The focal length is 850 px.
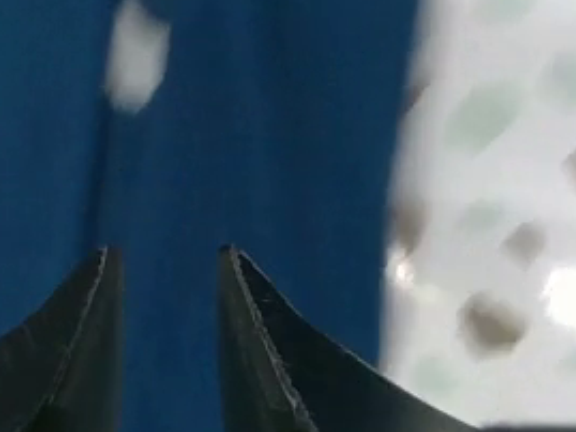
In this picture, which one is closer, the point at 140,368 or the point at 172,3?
the point at 172,3

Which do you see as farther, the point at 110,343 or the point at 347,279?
the point at 347,279

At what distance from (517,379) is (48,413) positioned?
0.22 metres

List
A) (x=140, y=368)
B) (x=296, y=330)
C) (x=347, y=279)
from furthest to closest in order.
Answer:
1. (x=140, y=368)
2. (x=347, y=279)
3. (x=296, y=330)

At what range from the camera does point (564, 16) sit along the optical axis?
24.3 cm

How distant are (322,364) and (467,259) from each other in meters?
0.18

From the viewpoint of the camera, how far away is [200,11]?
25.6cm

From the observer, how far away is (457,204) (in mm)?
261

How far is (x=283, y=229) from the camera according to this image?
26.7cm

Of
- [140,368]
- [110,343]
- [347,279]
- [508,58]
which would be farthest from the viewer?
[140,368]

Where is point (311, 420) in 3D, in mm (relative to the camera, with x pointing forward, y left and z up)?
(77, -2, -18)

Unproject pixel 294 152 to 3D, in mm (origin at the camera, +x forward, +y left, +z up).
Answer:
(260, -1, 19)

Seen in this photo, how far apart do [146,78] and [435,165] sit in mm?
93

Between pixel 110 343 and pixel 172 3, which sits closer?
pixel 110 343

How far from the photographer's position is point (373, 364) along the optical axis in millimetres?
272

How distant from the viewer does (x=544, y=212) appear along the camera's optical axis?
0.844 feet

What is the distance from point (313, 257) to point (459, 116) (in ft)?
0.20

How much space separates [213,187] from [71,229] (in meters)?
0.06

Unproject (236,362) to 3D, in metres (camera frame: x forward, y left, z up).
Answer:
(0.124, 0.008, -0.021)

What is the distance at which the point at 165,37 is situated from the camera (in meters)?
0.26

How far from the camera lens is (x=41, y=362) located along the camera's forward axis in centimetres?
9.1

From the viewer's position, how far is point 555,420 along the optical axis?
27.0 centimetres

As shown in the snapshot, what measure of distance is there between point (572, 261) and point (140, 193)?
133 millimetres
